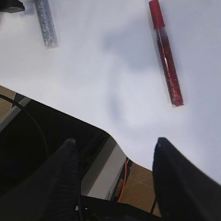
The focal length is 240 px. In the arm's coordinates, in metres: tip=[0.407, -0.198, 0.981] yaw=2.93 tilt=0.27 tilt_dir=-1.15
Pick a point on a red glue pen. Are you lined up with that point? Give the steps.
Red glue pen: at (166, 55)
Spot straight below the gripper: (135, 83)
Error right in the image ≈ 0.038 m
Error up in the image ≈ 0.036 m
Image right, in the arm's axes = (cos(yaw), sin(yaw)) = (cos(2.93), sin(2.93)) = (-0.978, 0.210)
Image up, in the arm's axes = (-sin(yaw), cos(yaw)) = (-0.210, -0.978)
Move = error right · image right + error up · image up = 0.038 · (-0.978, 0.210) + 0.036 · (-0.210, -0.978) = (-0.045, -0.027) m
New position = tip + move = (0.407, -0.198) + (-0.045, -0.027) = (0.362, -0.225) m
Length of the move = √((-0.045)² + (-0.027)²) = 0.052 m
Lined up (within 0.02 m)? 0.052 ≥ 0.02, so no
